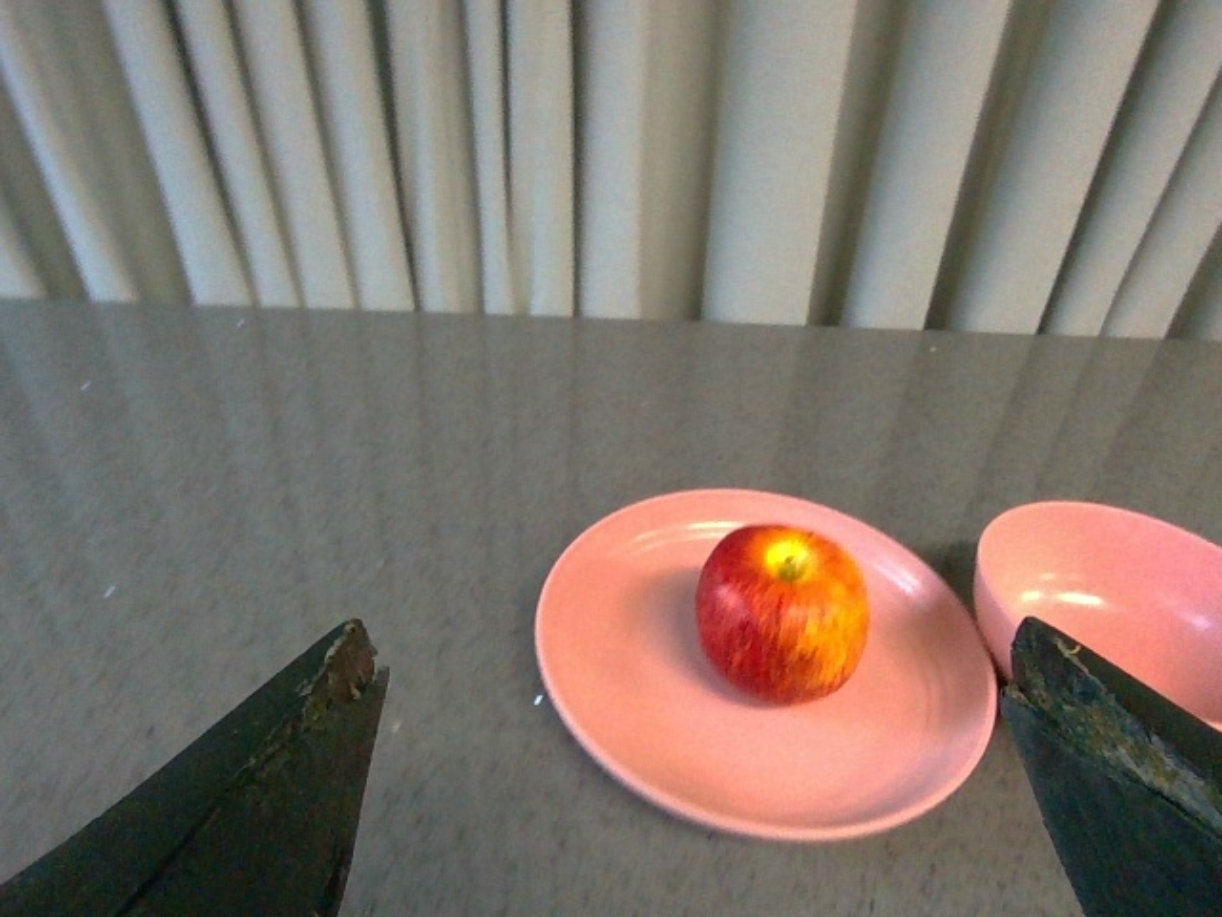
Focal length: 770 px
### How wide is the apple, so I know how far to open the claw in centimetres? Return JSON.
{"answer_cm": 6.6}

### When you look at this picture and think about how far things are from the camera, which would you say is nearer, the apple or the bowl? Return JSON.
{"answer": "apple"}

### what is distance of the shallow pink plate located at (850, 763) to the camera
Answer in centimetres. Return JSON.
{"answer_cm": 30.0}

